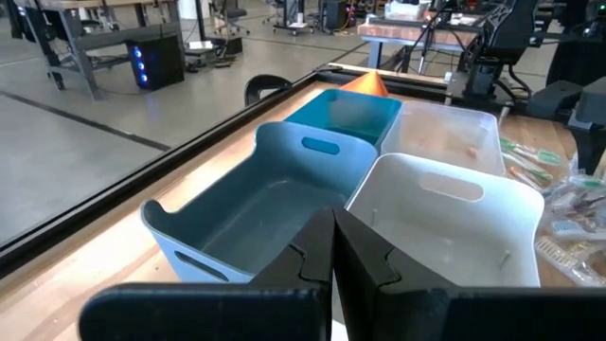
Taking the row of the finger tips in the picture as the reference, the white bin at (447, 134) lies above it.
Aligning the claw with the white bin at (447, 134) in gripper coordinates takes 21 cm right and 5 cm down.
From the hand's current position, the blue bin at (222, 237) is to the left.
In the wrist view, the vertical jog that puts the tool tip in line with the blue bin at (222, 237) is 11 cm down.
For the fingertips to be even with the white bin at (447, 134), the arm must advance 38 cm.
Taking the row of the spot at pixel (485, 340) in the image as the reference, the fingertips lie above it.
